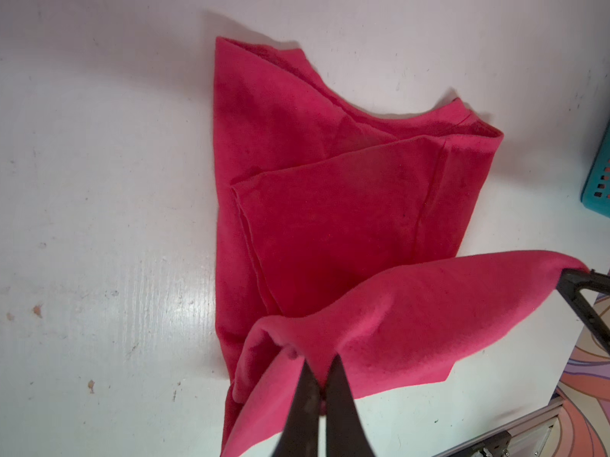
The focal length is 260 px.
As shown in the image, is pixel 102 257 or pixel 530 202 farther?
pixel 530 202

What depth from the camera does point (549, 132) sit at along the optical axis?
0.936 feet

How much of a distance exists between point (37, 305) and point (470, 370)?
49.1 centimetres

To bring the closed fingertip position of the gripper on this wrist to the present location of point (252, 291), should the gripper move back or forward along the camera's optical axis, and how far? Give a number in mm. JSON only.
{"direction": "forward", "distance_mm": 112}

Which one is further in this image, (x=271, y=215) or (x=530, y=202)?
(x=530, y=202)

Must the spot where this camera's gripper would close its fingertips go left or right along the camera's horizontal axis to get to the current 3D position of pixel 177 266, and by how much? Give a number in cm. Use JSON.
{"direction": "left", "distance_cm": 9.5}

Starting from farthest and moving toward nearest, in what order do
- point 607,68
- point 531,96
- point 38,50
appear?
point 607,68 > point 531,96 > point 38,50

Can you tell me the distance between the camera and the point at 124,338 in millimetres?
191

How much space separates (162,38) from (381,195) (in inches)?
7.14

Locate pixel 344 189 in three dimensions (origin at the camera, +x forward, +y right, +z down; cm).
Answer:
(20.7, 3.3, -3.0)

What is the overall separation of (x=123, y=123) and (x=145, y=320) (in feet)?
0.411

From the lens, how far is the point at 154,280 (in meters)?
0.186

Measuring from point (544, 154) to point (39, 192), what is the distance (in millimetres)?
467

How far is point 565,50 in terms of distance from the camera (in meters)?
0.257

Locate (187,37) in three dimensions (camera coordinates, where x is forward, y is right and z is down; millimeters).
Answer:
(152, -68, -104)

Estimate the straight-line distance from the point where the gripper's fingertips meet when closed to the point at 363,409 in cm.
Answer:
27.6

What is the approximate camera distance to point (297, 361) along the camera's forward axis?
0.098 metres

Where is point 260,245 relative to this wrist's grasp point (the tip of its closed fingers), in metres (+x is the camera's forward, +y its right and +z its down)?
(0.103, -0.037, -0.037)

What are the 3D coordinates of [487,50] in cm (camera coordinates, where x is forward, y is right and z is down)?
(22.4, 16.9, -15.3)

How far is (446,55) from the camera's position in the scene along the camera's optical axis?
8.33 inches

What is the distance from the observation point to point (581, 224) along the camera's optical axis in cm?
37.1

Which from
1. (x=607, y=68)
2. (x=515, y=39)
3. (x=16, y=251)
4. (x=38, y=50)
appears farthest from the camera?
(x=607, y=68)

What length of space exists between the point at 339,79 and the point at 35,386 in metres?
0.286

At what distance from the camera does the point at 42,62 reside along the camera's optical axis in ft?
0.448

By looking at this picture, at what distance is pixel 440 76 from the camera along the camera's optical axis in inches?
8.47

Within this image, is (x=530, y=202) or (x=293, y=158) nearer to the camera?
(x=293, y=158)

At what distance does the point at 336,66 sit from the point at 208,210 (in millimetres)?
134
